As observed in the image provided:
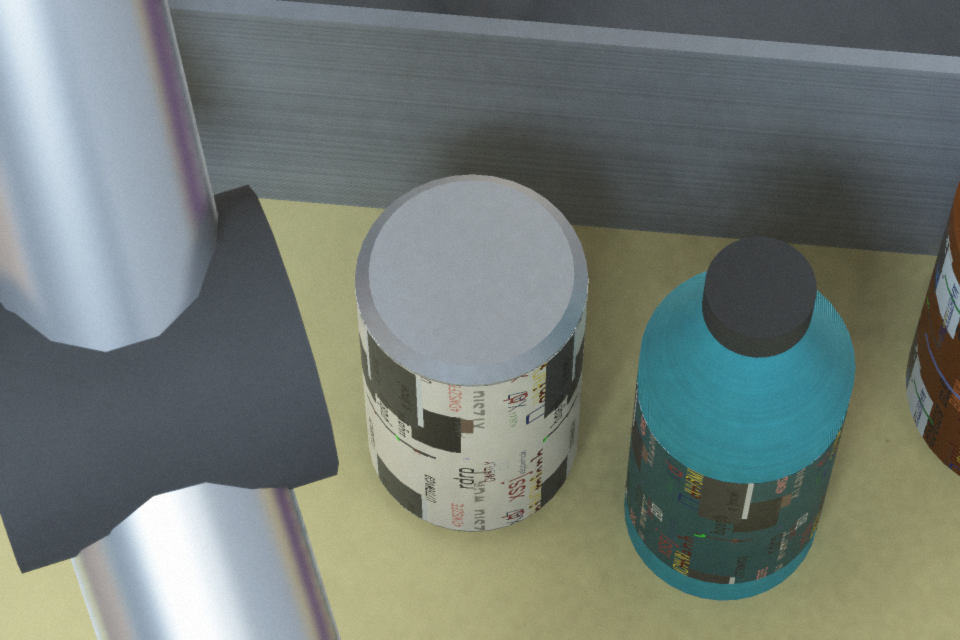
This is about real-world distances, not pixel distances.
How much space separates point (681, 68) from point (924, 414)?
0.139 m

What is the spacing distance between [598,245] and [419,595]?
0.437ft

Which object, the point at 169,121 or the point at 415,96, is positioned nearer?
the point at 169,121

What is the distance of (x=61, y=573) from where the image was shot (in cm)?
101.4

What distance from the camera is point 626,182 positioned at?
103.3 centimetres

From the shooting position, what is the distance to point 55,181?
21.36 inches

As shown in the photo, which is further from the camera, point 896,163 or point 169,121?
point 896,163

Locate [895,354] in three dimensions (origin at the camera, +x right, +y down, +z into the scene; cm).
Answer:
(13.3, 1.1, 104.5)

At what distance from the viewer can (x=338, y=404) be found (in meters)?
1.038

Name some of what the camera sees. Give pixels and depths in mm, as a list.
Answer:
- bottle (736, 422): 899 mm

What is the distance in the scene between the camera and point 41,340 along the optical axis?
0.560 metres

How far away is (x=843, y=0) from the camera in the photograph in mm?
1095

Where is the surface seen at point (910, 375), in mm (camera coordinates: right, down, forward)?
(135, 17, 1023)

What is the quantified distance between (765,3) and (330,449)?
1.802 feet

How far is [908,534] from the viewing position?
1.019 m

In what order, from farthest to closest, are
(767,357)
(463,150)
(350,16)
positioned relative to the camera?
1. (463,150)
2. (350,16)
3. (767,357)

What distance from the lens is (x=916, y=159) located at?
3.283ft

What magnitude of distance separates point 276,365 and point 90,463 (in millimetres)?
36
